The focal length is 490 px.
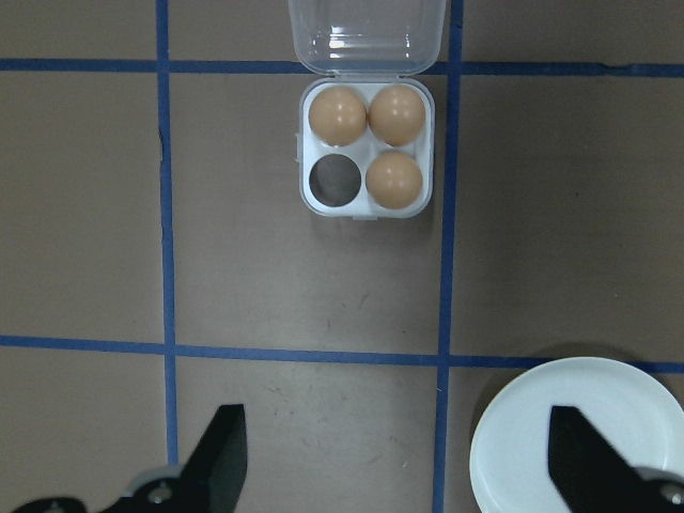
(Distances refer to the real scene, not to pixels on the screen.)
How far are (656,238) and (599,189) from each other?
0.058m

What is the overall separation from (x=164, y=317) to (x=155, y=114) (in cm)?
16.1

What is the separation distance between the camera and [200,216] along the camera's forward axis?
38.6 centimetres

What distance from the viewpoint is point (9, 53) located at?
0.381m

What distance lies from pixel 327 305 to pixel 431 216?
4.19 inches

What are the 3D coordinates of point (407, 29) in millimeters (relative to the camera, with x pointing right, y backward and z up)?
(44, -357, 164)

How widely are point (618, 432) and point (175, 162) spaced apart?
403mm

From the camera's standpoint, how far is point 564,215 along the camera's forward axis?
1.205ft

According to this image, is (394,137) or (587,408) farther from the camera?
(587,408)

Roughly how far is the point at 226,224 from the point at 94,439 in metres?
0.217

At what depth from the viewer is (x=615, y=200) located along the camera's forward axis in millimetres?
364

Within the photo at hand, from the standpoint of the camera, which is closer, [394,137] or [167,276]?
[394,137]

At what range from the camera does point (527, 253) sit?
14.66 inches

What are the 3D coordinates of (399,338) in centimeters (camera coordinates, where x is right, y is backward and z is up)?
(4.2, -39.2, -6.4)

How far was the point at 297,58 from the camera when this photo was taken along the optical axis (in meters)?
0.372

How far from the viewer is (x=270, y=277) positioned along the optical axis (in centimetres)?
38.8

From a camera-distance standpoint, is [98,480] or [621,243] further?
[98,480]

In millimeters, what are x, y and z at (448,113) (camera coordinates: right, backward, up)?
(77, -373, 108)

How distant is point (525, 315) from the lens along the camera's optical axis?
1.246ft

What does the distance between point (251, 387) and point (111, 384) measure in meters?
0.119

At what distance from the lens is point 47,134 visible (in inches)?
15.35
